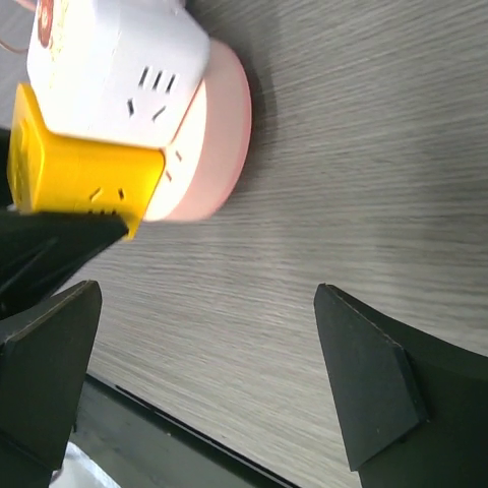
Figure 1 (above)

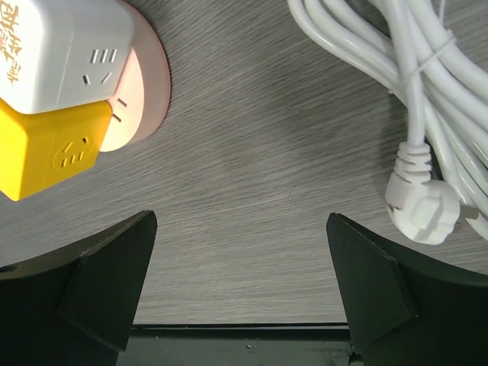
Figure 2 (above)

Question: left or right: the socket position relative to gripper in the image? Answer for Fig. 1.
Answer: left

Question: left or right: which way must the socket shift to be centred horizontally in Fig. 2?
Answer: right

